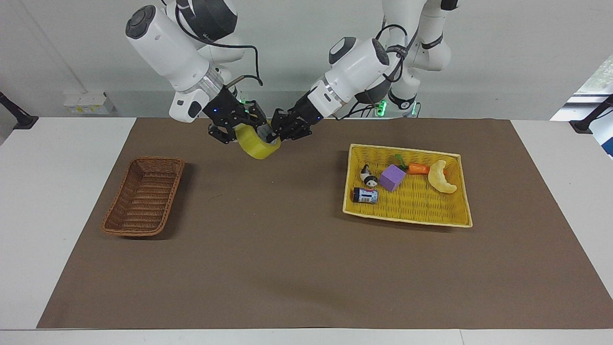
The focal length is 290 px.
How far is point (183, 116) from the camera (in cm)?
57.1
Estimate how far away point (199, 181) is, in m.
1.050
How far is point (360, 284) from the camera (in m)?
0.847
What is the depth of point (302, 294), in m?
0.821
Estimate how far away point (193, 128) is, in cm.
121.0
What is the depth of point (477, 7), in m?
1.500
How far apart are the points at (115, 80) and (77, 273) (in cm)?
139.1
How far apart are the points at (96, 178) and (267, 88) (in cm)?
113.2
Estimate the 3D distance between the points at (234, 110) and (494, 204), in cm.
91.7
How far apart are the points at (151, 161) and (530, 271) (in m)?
1.276
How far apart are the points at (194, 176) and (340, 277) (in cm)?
62.1
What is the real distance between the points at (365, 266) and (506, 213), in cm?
53.1
